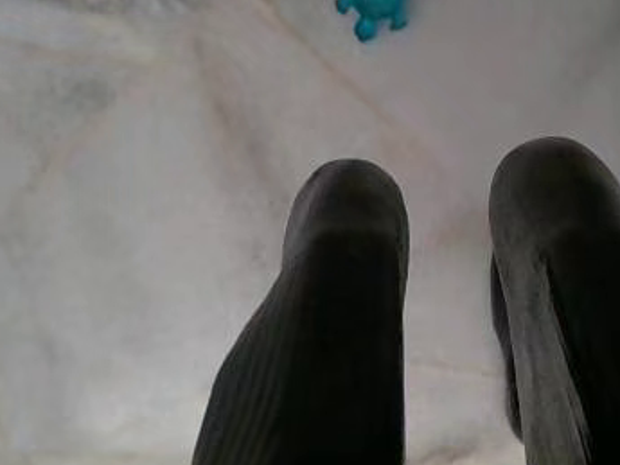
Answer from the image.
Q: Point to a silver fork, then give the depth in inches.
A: No silver fork in view, so I can't say.
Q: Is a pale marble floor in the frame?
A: yes
